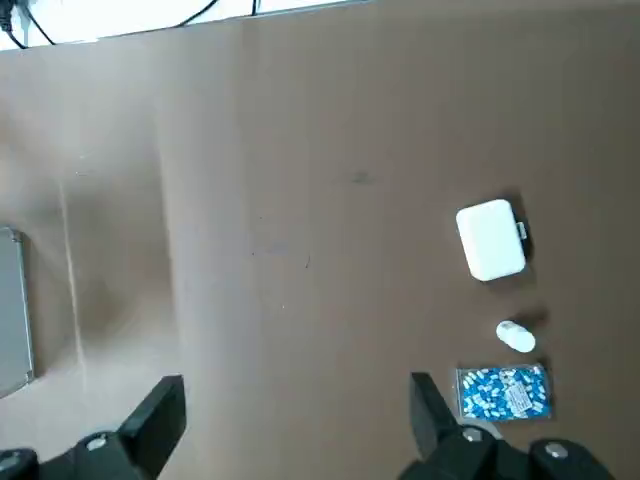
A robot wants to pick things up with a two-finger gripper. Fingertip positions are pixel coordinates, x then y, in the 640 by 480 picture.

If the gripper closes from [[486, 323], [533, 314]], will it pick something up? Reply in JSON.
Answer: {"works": false, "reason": "misses"}

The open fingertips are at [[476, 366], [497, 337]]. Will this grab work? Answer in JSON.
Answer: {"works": false, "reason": "misses"}

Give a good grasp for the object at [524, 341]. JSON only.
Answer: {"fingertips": [[505, 350], [524, 320]]}

